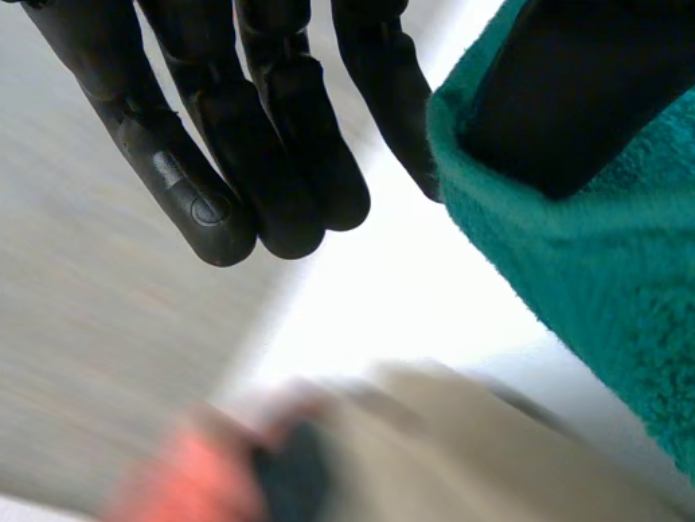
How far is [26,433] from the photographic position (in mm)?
595

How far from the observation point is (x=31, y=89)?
1.718 ft

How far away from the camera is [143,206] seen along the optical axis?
1.937 ft

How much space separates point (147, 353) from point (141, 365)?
16 mm

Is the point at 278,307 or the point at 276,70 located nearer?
the point at 276,70

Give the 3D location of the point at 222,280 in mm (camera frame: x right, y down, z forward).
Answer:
(-153, 24, 646)

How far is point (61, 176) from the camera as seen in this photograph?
551 mm

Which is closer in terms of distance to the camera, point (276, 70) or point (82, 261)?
point (276, 70)

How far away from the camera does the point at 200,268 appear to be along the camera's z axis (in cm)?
63.2

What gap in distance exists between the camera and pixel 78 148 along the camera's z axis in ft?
1.81

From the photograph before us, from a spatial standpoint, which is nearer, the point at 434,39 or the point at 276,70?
the point at 276,70

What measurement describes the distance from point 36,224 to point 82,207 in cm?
4.7

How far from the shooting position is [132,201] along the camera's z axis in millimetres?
585

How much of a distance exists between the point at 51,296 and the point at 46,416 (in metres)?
0.14

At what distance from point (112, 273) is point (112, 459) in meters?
0.23

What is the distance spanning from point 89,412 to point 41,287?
6.31 inches

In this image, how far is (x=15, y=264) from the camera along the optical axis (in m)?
0.55

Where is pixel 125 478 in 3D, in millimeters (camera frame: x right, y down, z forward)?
(-275, 270, 649)

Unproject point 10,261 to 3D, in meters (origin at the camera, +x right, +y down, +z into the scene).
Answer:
(-0.353, 0.001, 0.550)

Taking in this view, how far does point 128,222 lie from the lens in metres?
0.59

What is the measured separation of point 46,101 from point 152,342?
0.28 metres
